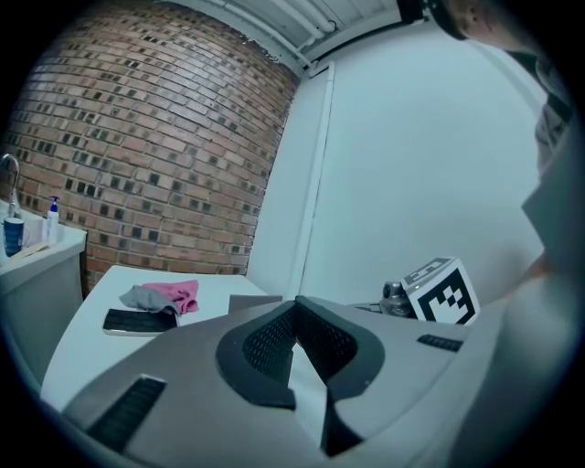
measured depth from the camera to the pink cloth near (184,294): 30 cm
